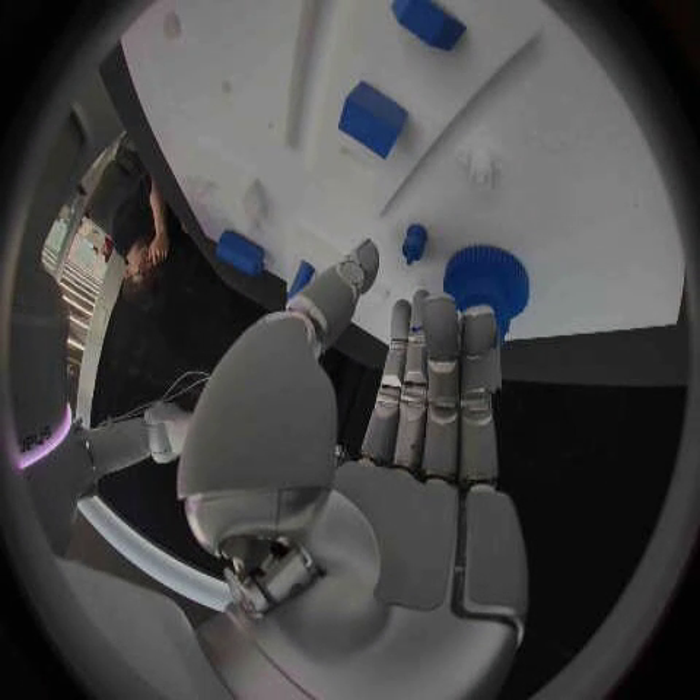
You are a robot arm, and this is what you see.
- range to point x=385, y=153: 62 mm
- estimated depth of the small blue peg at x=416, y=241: 114 mm
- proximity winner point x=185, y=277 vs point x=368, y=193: point x=368, y=193
